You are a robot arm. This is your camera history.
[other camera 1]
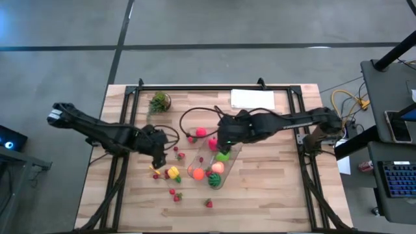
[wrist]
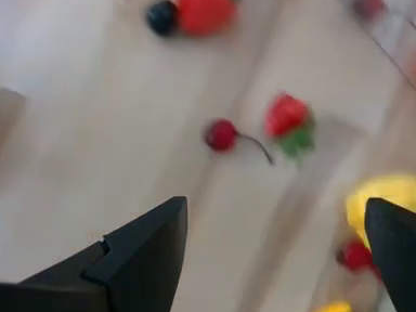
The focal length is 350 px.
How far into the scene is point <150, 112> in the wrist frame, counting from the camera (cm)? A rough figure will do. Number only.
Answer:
26
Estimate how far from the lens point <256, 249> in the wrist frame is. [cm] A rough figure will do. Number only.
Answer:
24
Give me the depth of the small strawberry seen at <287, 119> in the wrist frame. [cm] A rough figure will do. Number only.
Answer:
22
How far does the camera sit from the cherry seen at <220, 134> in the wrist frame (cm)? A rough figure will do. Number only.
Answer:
23
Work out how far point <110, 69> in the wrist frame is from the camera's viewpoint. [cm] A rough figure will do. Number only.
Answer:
26
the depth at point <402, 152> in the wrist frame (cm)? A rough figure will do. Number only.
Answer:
23
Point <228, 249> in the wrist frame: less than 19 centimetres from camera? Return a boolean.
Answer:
false
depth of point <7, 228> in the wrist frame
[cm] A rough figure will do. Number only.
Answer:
26
